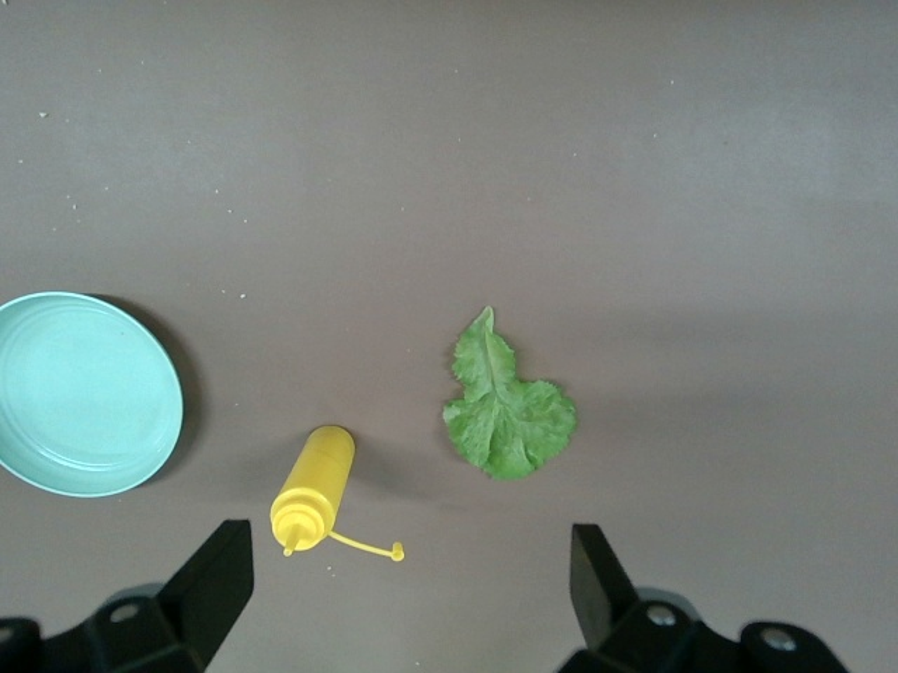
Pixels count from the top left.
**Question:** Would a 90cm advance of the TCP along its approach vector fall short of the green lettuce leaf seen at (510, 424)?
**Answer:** no

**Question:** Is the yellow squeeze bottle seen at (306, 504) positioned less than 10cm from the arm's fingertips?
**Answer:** no

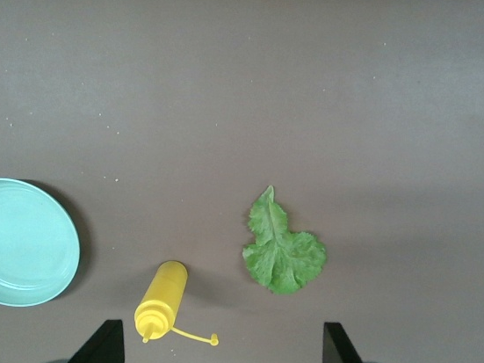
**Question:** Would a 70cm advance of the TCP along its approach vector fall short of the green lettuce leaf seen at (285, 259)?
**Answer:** no

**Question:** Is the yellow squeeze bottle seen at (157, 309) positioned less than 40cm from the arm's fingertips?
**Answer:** yes

